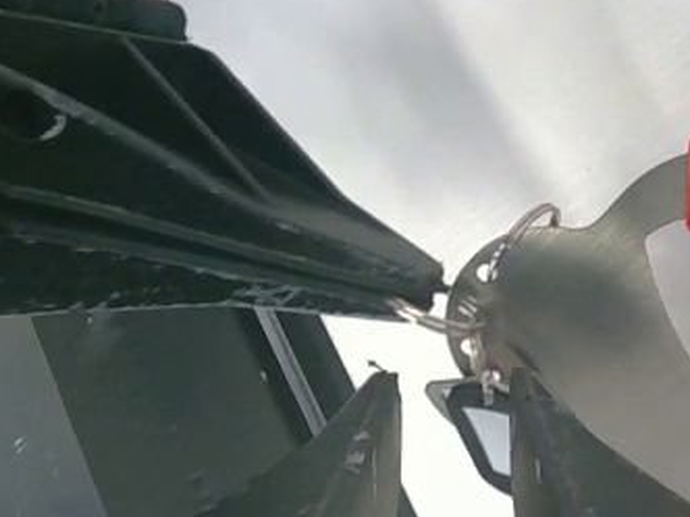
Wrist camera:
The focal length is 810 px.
Input: From this vantage point, how far off is the spot at [233, 480]? I need it in centimetres.
Output: 32.8 cm
Input: What's the camera depth reading for the spot at [358, 275]? I need it in centimetres.
Output: 16.0 cm
Input: Which has the larger distance to the camera, the spot at [512, 152] or the spot at [173, 125]?
Output: The spot at [512, 152]
Input: Along the viewing direction, how far away is the spot at [167, 329]? I need it in centimetres.
Output: 35.0 cm
